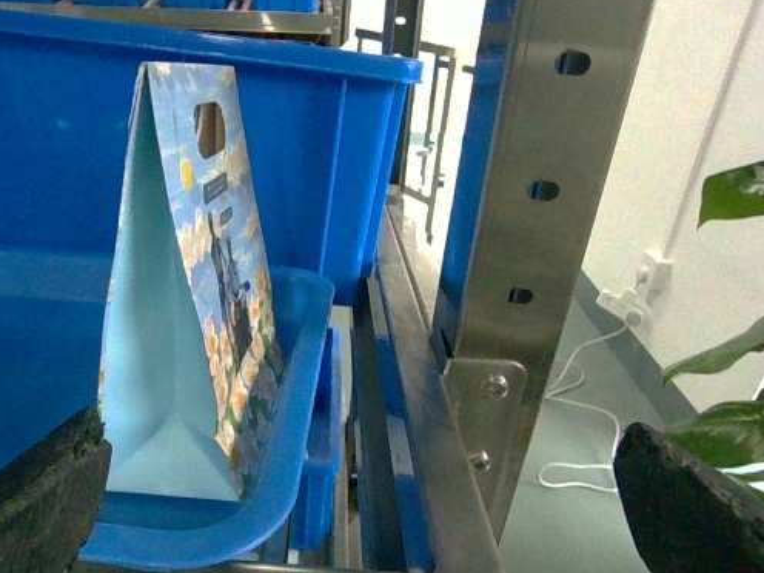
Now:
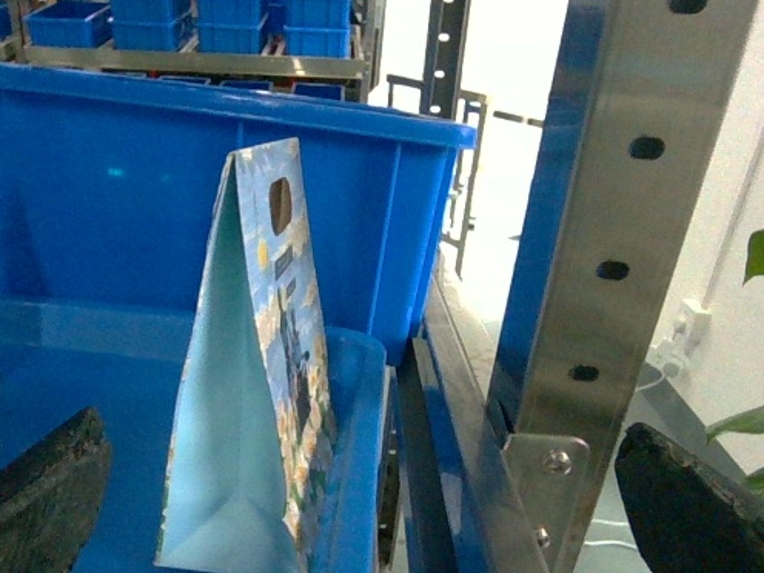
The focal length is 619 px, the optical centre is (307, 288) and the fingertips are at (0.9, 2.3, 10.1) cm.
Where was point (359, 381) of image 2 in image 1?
[306, 316]
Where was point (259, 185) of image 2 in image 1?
[180, 103]
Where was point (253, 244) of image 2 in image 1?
[173, 160]
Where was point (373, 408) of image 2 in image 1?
[316, 339]
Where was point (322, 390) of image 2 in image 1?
[266, 323]
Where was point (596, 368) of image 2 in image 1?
[530, 291]
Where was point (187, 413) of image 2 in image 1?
[115, 336]
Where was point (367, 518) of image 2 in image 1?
[300, 433]
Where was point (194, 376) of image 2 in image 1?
[121, 299]
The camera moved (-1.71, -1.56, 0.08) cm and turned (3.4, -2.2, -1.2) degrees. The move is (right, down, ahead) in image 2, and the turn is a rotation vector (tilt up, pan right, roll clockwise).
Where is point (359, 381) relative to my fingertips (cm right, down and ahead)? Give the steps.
Same point in image 1: (306, 316)
Lens distortion: small
With the camera's turn undone = (306, 316) rotated by (-3.4, 2.2, 1.2) degrees = (329, 353)
Parallax in x = 329 - 359 = -30 px
Pixels from centre = 329 - 307 = 22 px
Depth = (focal length · move right - pixels from centre · move ahead) / parallax = (619 · (-1.71) - 22 · 0.08) / (-30) = (-1058.49 - 1.76) / (-30) = -1060.25 / (-30) = 35.3 cm
Right of the camera = (x - centre x) · depth / focal length = (359 - 307) · 35.3 / 619 = 3.0 cm
Down from the camera = (y - centre y) · depth / focal length = (381 - 288) · 35.3 / 619 = 5.3 cm
From the fingertips = (right, down, depth) - fingertips = (3.0, 5.3, 35.3) - (0.9, 2.3, 10.1) = (2.1, 3.0, 25.2) cm
Between the fingers? no
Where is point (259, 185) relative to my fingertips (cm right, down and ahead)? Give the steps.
Same point in image 1: (180, 103)
Lens distortion: small
With the camera's turn undone = (180, 103) rotated by (-3.4, 2.2, 1.2) degrees = (210, 141)
Parallax in x = 210 - 259 = -49 px
Pixels from centre = 210 - 307 = -97 px
Depth = (focal length · move right - pixels from centre · move ahead) / parallax = (619 · (-1.71) - (-97) · 0.08) / (-49) = (-1058.49 - (-7.76)) / (-49) = -1050.73 / (-49) = 21.4 cm
Right of the camera = (x - centre x) · depth / focal length = (259 - 307) · 21.4 / 619 = -1.7 cm
Down from the camera = (y - centre y) · depth / focal length = (185 - 288) · 21.4 / 619 = -3.6 cm
From the fingertips = (right, down, depth) - fingertips = (-1.7, -3.6, 21.4) - (0.9, 2.3, 10.1) = (-2.6, -5.9, 11.3) cm
Between the fingers? no
